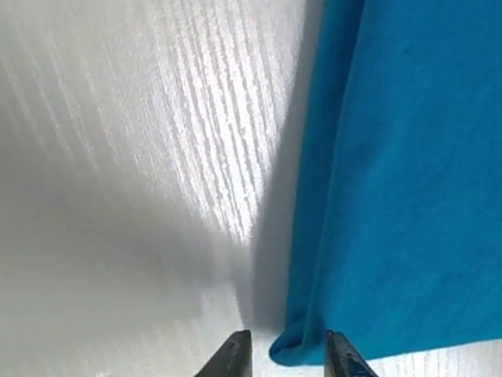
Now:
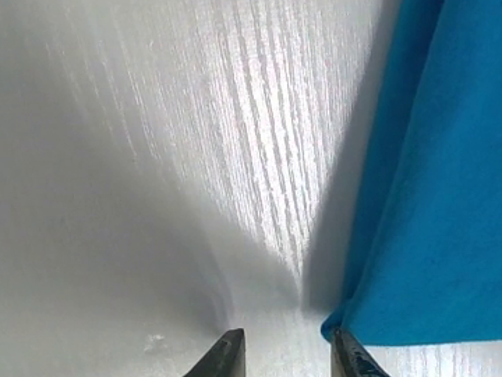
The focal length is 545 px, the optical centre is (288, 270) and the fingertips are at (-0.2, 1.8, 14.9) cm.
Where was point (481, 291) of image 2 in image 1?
[417, 307]
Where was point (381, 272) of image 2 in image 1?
[325, 302]
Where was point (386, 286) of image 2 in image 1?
[331, 312]
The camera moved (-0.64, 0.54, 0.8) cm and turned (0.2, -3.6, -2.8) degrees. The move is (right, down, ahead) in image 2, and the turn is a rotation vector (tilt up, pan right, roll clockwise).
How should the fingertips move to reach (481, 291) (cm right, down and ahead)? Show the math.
Match in image 1: (417, 307)
Lens distortion: small
Without the rotation = (417, 307) rotated by (-0.2, 3.6, 2.8) degrees = (452, 317)
Shift in x = 452 - 481 = -29 px
Pixels from centre = 452 - 288 = 164 px
Depth = (focal length × move right - pixels from centre × move ahead) / shift = (545 × (-0.64) - 164 × 0.8) / (-29) = (-348.8 - 131.2) / (-29) = -480 / (-29) = 16.6 cm
Right of the camera = (x - centre x) × depth / focal length = (481 - 288) × 16.6 / 545 = 5.9 cm
Down from the camera = (y - centre y) × depth / focal length = (291 - 270) × 16.6 / 545 = 0.6 cm
Offset = (right, down, depth) - fingertips = (5.9, 0.6, 16.6) - (-0.2, 1.8, 14.9) = (6.1, -1.2, 1.7) cm
Is that point where the fingertips would close? no
